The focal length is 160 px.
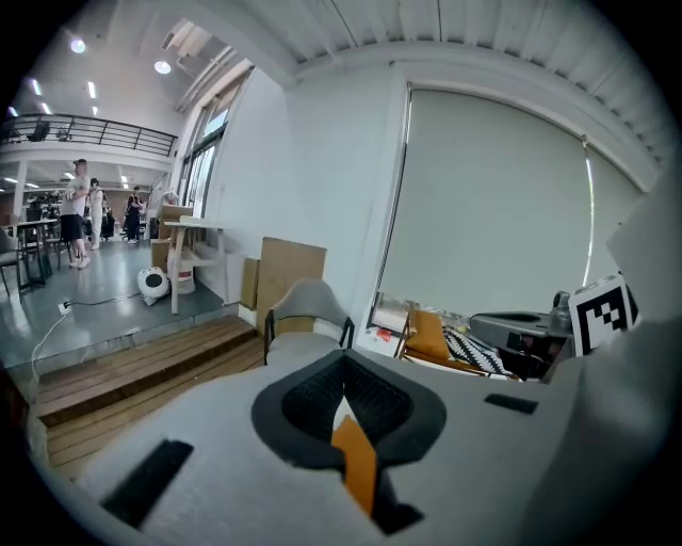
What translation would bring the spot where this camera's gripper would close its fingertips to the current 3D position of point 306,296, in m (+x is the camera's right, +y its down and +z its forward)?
(-0.252, 0.125, 1.003)

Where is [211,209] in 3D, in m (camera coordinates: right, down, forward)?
(-1.882, -0.907, 1.886)

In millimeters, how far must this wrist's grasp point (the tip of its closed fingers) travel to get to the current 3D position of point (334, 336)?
1160

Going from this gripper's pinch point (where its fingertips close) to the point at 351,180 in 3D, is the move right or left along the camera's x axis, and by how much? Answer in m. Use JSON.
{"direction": "right", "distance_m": 0.062}

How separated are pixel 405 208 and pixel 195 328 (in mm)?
1948

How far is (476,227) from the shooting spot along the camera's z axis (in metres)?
0.889

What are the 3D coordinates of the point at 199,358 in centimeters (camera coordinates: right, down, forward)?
(-101.1, 62.5, 84.8)

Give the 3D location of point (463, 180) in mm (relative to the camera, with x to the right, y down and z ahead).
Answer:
(856, -640, 881)

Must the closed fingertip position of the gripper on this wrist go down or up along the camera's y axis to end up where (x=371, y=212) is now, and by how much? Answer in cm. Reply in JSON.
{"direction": "up", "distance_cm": 42.1}

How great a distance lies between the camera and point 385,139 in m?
0.862

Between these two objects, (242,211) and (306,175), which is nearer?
(306,175)

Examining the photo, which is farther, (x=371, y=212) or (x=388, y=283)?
(x=388, y=283)

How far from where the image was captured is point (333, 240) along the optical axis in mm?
1116

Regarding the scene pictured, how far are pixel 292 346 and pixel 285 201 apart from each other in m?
1.132

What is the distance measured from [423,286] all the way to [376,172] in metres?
0.849

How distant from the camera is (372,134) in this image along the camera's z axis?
0.914m

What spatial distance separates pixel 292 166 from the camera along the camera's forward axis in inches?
47.61

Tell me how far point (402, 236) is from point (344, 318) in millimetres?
706

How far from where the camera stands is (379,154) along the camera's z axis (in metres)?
0.914

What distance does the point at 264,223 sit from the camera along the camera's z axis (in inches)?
54.95

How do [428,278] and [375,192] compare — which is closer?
[375,192]

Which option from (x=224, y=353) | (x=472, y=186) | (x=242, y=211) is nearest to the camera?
(x=472, y=186)

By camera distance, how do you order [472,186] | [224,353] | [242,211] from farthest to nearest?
[242,211], [224,353], [472,186]

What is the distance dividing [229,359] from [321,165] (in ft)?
5.434

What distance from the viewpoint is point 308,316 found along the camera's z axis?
1.146 m

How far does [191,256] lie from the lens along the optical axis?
1243 millimetres

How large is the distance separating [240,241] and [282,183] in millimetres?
808
